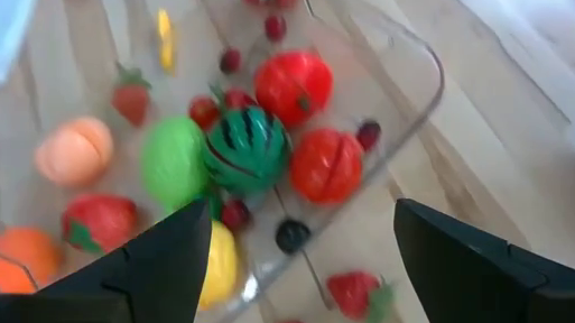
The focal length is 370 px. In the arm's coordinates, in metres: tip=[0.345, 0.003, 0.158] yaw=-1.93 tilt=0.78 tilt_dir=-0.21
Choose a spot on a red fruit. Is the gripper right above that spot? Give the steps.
Red fruit: at (291, 86)
Spot straight below the gripper: (328, 272)
Error right in the image ≈ -0.018 m
Error up in the image ≈ 0.121 m
Image right, in the arm's axes = (cos(yaw), sin(yaw)) = (cos(-1.93), sin(-1.93)) = (-0.352, -0.936)
Image up, in the arm's axes = (-sin(yaw), cos(yaw)) = (0.936, -0.352)
Move = error right × image right + error up × image up = -0.018 × (-0.352, -0.936) + 0.121 × (0.936, -0.352) = (0.120, -0.026) m
Target = tip + move = (0.345, 0.003) + (0.120, -0.026) = (0.465, -0.023) m
Distance to move = √(0.120² + (-0.026)²) = 0.123 m
Lined up (within 0.02 m)? 0.123 ≥ 0.02, so no
